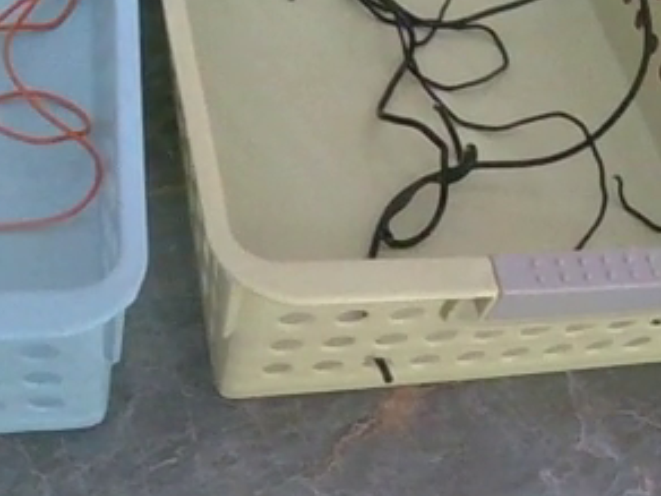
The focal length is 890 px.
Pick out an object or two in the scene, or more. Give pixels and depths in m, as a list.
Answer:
- yellow basket (637, 275): 0.212 m
- blue basket (116, 293): 0.182 m

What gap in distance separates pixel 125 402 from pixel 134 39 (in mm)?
101

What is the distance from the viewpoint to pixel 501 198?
32.8cm

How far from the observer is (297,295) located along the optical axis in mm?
191

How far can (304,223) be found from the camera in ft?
0.993

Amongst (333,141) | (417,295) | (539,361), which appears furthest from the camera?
(333,141)

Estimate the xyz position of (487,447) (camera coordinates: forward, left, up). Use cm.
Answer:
(27.2, -4.9, -6.2)

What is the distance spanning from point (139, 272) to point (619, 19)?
0.281 m

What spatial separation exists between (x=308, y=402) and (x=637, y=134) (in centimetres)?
18.6

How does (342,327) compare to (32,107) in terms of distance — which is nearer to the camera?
(342,327)

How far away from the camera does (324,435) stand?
0.264 m

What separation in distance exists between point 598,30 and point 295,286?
0.854ft

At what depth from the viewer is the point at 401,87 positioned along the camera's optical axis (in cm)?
34.9

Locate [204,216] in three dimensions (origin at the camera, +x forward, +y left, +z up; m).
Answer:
(0.199, 0.027, 0.007)

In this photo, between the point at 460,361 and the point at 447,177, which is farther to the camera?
the point at 447,177

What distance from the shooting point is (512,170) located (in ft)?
1.104

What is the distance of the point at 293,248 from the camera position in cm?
29.6

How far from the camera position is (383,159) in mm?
326
